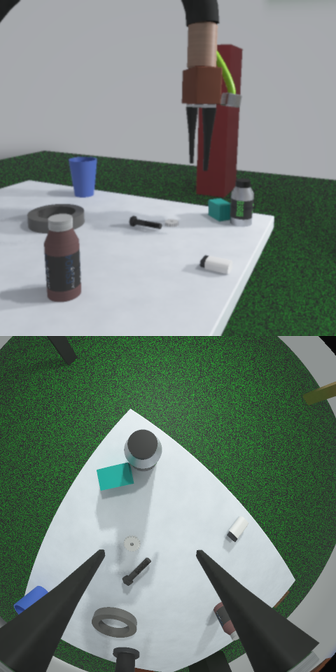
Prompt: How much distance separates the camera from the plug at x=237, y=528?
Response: Its depth is about 253mm.

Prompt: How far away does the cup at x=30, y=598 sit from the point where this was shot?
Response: It's roughly 172mm from the lens.

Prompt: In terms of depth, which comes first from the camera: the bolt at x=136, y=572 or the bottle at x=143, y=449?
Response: The bottle is in front.

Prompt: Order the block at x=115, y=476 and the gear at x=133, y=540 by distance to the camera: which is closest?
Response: I'd say the block.

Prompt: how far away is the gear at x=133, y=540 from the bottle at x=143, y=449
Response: Just about 156mm.

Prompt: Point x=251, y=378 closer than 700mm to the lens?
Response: no

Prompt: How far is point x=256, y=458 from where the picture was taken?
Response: It's about 1193mm away.

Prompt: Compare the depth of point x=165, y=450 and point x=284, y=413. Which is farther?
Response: Point x=284, y=413 is more distant.

